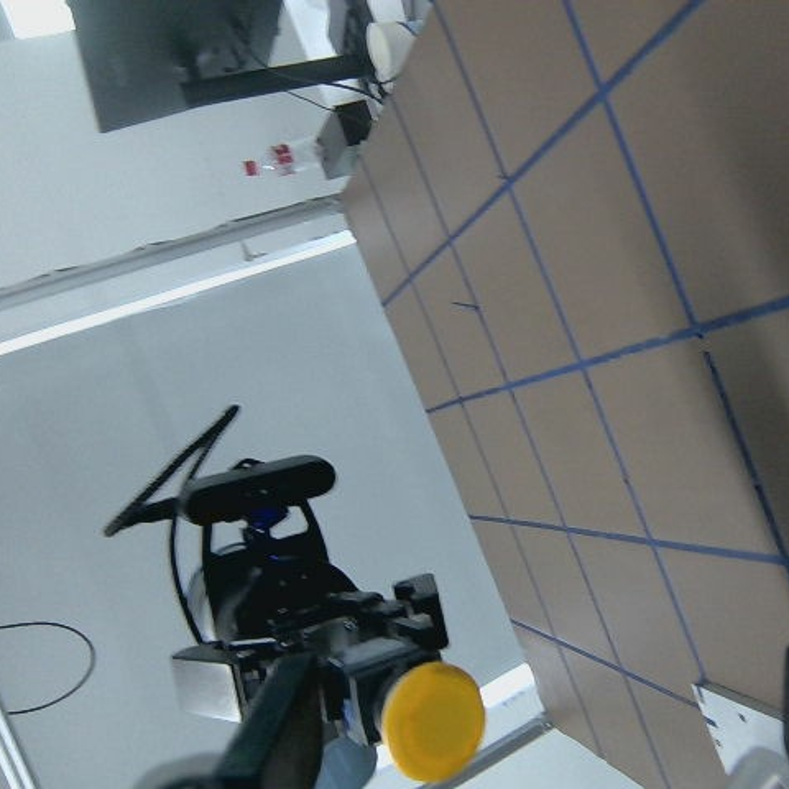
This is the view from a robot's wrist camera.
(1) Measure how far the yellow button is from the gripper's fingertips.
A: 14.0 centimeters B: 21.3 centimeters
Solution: A
